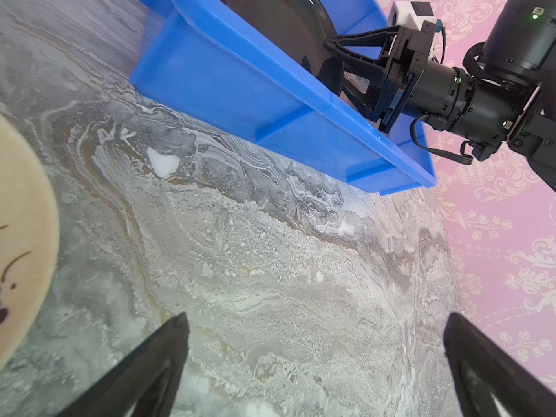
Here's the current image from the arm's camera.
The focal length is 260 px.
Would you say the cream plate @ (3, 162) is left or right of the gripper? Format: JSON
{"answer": "left"}

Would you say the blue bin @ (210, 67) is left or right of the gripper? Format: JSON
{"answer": "left"}

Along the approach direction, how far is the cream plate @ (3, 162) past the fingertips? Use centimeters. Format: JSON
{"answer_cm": 4.3}

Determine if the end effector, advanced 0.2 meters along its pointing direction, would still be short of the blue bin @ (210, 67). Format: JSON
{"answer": false}

